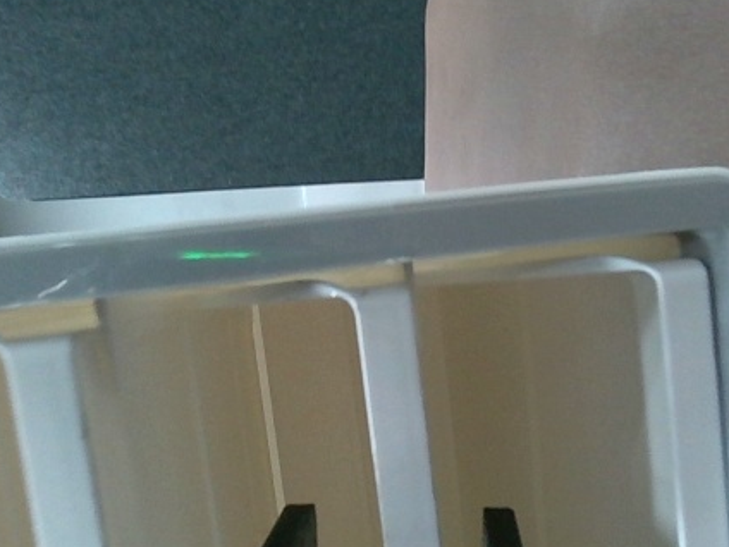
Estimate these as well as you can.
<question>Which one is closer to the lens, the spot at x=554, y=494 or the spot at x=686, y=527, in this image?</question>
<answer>The spot at x=686, y=527</answer>
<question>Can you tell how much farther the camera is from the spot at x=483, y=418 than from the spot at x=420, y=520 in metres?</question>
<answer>0.05 metres</answer>
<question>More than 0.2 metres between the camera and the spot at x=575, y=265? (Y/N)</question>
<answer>N</answer>
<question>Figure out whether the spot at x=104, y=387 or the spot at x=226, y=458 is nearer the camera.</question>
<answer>The spot at x=104, y=387</answer>
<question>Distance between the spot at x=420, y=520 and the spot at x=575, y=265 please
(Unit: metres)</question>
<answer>0.07 metres</answer>
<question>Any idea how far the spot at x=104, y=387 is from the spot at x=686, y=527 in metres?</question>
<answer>0.13 metres</answer>
